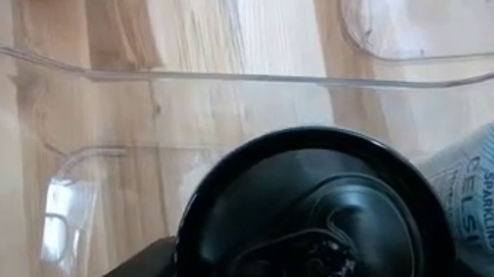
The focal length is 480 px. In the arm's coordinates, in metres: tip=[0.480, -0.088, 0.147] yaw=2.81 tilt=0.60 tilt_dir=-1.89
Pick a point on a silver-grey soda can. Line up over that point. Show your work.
Silver-grey soda can: at (311, 271)
Going straight down, the gripper lands at: (297, 261)
Offset right in the picture ≈ 0.001 m
Offset up in the picture ≈ -0.004 m
Picture right, in the arm's axes = (cos(yaw), sin(yaw)) = (cos(2.81), sin(2.81)) = (-0.946, 0.326)
Picture up, in the arm's axes = (-sin(yaw), cos(yaw)) = (-0.326, -0.946)
Move = offset right * picture right + offset up * picture up = 0.001 * (-0.946, 0.326) + (-0.004) * (-0.326, -0.946) = (0.000, 0.004) m
Target = tip + move = (0.480, -0.088) + (0.000, 0.004) = (0.480, -0.084) m
Length of the move = sqrt(0.000^2 + 0.004^2) = 0.004 m
Already lined up (within 0.02 m)? 0.004 < 0.02, so yes
